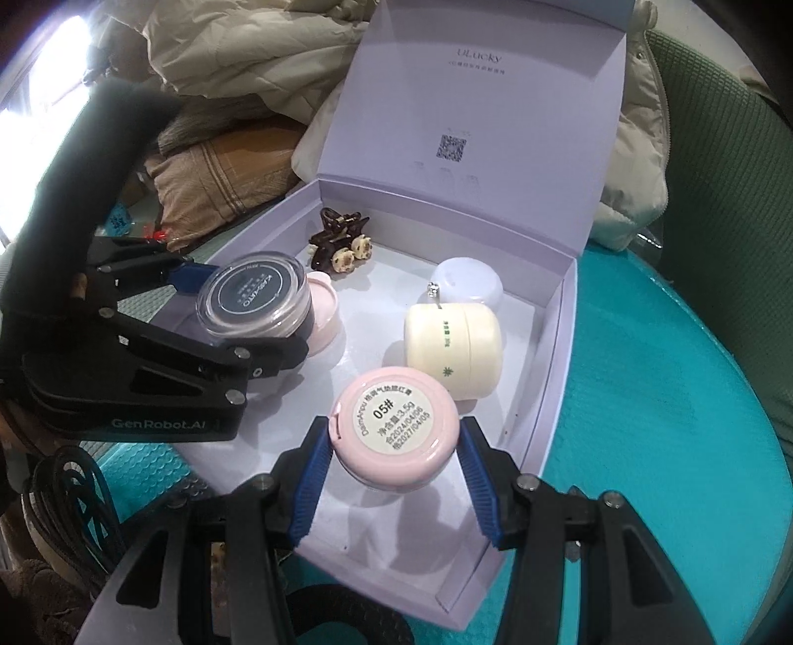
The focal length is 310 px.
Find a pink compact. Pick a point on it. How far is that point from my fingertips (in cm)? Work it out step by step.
Where the fingertips would meet: pixel (395, 427), depth ≈ 12.9 cm
Pink compact: pixel (395, 424), depth ≈ 10.5 cm
Ahead = object depth − fingertip depth = 10.5 − 12.9 = -2.4 cm
Right of the fingertips ≈ 0.0 cm
Down from the fingertips ≈ -0.8 cm
Straight-line distance = √(ahead² + right² + down²) = √((-2.4)² + 0.0² + (-0.8)²) = 2.5 cm
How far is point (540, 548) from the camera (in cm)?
5.0
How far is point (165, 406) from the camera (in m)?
0.07
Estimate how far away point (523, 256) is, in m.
0.20
